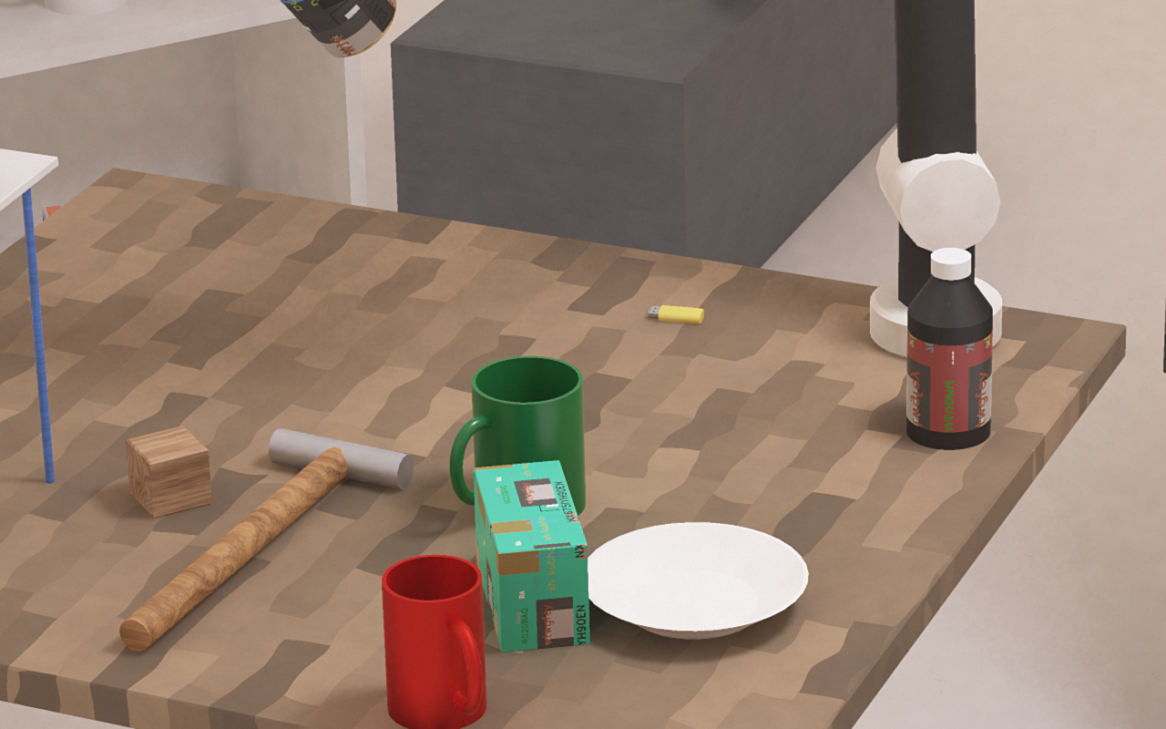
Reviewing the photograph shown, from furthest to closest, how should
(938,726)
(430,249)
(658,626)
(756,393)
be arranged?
(938,726) > (430,249) > (756,393) > (658,626)

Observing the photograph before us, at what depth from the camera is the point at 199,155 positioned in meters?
4.713

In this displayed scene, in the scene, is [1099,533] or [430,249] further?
[1099,533]

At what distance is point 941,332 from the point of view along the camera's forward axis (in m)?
3.316

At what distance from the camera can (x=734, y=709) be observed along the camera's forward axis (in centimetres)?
301.2

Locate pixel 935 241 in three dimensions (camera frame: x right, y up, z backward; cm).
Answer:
(27.5, 9.5, -345.5)

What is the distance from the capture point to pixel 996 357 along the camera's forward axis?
137.84 inches

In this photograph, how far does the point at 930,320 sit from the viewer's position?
130.63 inches

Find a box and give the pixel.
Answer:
(531, 556)

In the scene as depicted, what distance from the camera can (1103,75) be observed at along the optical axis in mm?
5875

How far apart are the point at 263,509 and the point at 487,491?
7.62 inches

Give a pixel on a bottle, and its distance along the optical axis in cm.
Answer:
(949,357), 332.3 cm

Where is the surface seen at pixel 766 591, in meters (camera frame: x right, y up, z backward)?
(0.130, -0.161, -3.146)

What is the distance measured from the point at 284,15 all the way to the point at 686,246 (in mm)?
858

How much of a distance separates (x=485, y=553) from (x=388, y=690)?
170 mm

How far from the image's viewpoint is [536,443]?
3225 millimetres

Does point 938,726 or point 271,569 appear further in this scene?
point 938,726

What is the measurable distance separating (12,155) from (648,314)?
23.09 inches

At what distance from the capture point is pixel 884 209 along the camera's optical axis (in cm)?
549.3
